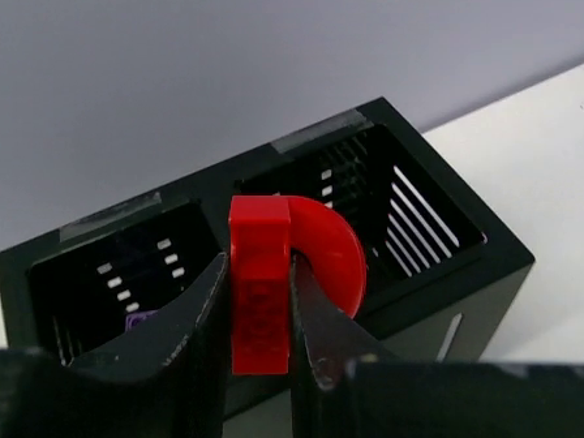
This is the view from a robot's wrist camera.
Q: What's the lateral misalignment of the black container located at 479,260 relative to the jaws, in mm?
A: 79 mm right
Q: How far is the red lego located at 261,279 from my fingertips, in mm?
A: 22 mm
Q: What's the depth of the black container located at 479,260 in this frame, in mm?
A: 188 mm
